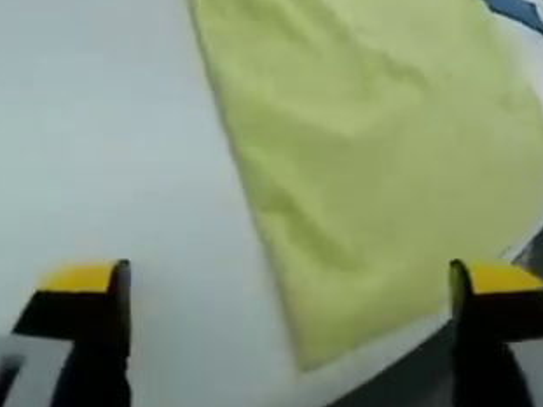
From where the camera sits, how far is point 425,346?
0.604ft

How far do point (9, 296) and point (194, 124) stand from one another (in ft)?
0.375

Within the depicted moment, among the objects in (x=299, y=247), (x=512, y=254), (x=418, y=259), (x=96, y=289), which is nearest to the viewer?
(x=96, y=289)

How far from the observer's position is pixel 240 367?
14.4 cm

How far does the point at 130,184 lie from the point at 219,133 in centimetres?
4.9

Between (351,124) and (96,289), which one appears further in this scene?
(351,124)

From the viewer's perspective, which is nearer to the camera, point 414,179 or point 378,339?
point 378,339

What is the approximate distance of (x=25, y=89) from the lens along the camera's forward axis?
135 millimetres

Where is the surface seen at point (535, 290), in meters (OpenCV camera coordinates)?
(0.075, 0.031, 0.086)

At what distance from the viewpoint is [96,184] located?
0.141 meters

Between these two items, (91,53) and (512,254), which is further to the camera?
(512,254)

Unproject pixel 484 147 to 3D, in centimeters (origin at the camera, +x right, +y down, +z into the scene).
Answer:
(16.8, -3.6, 25.4)

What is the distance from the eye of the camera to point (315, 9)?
0.721 feet

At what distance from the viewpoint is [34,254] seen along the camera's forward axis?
123 mm

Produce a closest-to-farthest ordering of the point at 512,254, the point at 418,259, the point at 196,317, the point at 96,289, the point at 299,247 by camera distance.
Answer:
the point at 96,289
the point at 196,317
the point at 299,247
the point at 418,259
the point at 512,254

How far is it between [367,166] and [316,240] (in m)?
0.055

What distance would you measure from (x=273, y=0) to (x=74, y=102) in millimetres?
139

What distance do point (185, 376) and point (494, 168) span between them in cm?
25.6

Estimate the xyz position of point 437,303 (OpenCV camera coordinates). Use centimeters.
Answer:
(9.4, 6.3, 19.5)

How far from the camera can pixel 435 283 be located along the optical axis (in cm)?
19.7

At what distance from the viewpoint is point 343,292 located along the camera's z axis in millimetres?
173

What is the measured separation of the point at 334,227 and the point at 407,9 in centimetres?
21.6

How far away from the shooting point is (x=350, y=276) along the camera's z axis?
0.176m
